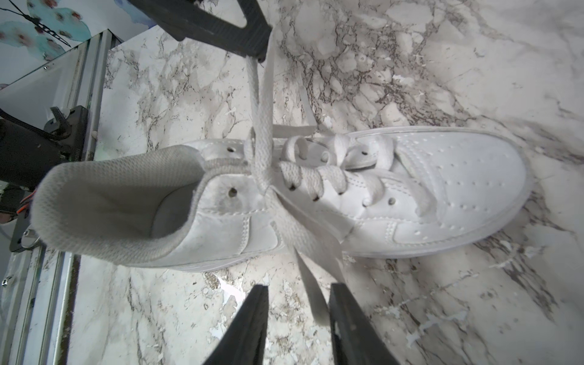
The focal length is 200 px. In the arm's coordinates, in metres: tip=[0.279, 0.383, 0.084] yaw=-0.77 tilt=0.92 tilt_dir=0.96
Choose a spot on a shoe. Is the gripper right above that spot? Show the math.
Shoe: pixel (197, 206)
Going straight down, the gripper lands at: (313, 292)
Error right in the picture ≈ -0.044 m
Error up in the picture ≈ 0.037 m
Picture right, in the arm's axes = (cos(yaw), sin(yaw)) = (cos(-0.77), sin(-0.77)) = (0.718, -0.696)
Picture up, in the arm's axes = (-sin(yaw), cos(yaw)) = (0.696, 0.718)
Move = error right × picture right + error up × picture up = -0.044 × (0.718, -0.696) + 0.037 × (0.696, 0.718) = (-0.006, 0.057) m
Target = tip + move = (0.279, 0.383) + (-0.006, 0.057) = (0.273, 0.440) m
Distance to move = √((-0.006)² + 0.057²) = 0.057 m
Lined up (within 0.02 m)? 0.057 ≥ 0.02, so no
